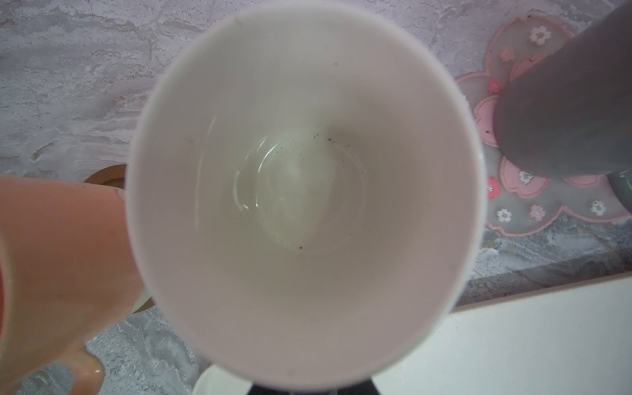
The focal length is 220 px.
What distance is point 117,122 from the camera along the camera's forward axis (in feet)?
0.623

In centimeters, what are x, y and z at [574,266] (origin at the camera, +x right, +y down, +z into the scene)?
(19.1, 5.0, 16.2)

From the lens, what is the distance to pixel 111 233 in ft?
0.392

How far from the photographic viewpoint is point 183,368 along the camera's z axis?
178 mm

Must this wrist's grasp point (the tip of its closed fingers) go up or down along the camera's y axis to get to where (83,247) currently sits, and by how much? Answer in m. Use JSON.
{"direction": "up", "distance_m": 0.027}

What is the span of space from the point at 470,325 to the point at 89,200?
256 mm

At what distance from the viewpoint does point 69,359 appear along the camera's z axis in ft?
0.399

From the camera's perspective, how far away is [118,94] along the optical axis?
0.191 metres

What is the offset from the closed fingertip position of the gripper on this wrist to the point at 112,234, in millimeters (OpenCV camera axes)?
(-107, -30, 25)

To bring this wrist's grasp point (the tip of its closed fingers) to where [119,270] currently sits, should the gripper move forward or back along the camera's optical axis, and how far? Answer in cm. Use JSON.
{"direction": "forward", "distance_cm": 2.6}

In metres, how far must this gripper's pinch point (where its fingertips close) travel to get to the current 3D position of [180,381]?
0.162

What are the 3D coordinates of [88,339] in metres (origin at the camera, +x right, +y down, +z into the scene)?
(-0.122, 0.074, 0.120)

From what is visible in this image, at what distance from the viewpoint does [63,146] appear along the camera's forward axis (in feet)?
0.630

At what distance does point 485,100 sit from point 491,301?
13.9 cm

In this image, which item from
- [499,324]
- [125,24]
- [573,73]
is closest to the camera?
[573,73]

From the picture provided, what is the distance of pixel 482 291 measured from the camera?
6.53 inches

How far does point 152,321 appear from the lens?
18.1 centimetres

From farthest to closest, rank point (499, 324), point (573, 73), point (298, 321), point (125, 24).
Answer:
point (125, 24) > point (499, 324) > point (573, 73) > point (298, 321)

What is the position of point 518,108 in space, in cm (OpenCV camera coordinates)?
(13.6, -5.3, 14.7)

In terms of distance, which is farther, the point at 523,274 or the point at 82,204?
the point at 523,274

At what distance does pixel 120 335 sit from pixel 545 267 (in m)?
0.336

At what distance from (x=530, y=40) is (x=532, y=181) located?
101 millimetres

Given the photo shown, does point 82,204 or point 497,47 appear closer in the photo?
point 82,204

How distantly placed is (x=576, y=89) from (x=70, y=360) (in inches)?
11.84

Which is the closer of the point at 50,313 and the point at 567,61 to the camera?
the point at 50,313

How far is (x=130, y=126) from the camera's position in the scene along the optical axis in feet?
0.620
